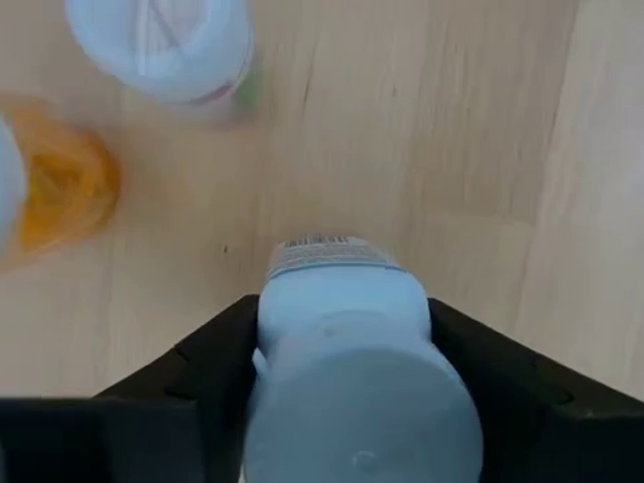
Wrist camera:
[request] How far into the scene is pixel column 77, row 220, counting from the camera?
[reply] around 5 inches
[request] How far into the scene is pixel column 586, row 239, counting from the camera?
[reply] around 6 inches
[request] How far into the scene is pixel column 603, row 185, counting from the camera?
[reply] around 6 inches
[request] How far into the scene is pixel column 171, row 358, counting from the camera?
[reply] around 3 inches
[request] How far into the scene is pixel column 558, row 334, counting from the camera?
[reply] around 6 inches
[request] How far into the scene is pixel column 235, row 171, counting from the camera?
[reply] around 6 inches
